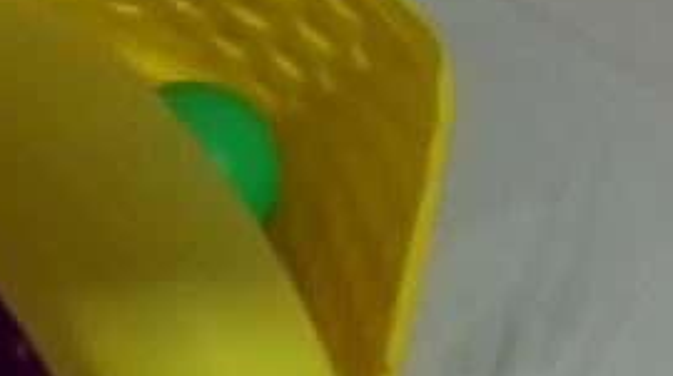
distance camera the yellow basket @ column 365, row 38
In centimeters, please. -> It's roughly 39.8 cm from the lens.
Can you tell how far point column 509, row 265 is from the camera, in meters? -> 0.493 m.
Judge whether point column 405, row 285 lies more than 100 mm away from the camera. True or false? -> true
